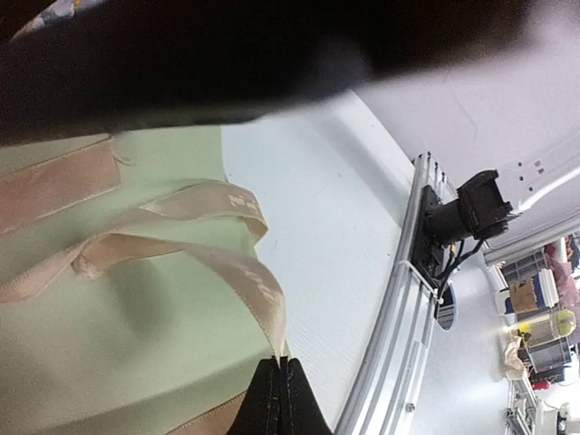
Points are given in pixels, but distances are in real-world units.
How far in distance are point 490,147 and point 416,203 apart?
0.22m

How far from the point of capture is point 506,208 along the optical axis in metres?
0.33

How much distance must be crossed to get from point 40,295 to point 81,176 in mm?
64

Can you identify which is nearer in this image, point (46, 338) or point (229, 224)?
point (46, 338)

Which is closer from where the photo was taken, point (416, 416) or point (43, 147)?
point (43, 147)

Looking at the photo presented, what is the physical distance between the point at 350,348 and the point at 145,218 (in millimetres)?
230

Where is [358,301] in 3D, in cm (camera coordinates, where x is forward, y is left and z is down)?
(31.4, -8.1, 9.5)

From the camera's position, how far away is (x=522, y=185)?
313mm

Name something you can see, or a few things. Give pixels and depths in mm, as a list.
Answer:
- ribbon (233,201): 192 mm

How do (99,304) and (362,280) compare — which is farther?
(362,280)

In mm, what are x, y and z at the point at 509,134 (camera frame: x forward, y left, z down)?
(462, -430, -146)

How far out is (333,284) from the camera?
301mm

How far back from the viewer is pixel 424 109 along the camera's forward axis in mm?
513

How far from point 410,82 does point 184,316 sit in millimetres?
524

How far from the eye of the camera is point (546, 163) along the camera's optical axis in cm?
28.4

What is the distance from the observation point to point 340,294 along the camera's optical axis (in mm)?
301

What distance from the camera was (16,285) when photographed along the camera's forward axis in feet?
0.34

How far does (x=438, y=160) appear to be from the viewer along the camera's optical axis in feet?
1.86
